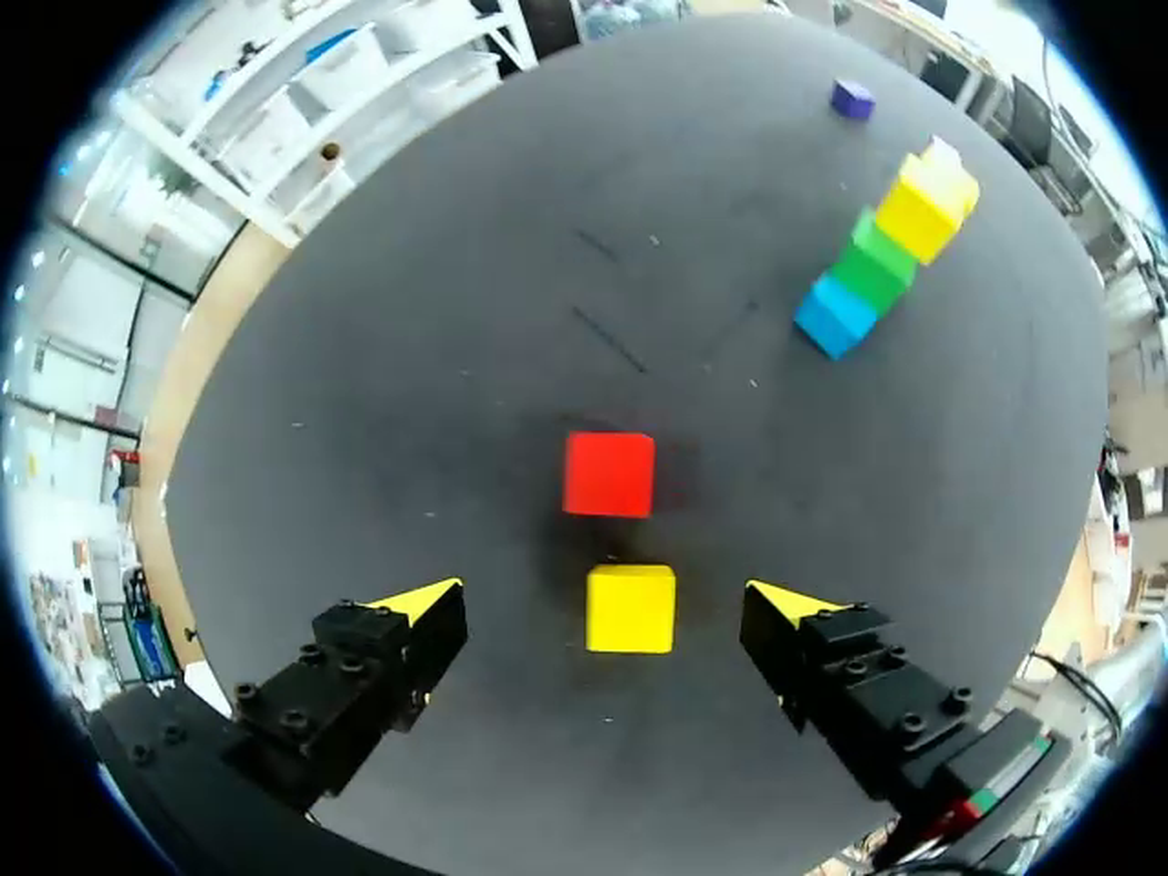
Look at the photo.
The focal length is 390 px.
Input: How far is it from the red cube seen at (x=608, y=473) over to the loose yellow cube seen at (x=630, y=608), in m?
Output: 0.050
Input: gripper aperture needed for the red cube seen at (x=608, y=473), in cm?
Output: 3.2
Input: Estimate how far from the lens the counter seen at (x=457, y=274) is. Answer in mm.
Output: 199
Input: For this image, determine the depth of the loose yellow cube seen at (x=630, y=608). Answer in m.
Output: 0.130
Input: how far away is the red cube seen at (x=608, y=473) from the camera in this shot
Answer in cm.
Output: 13.9
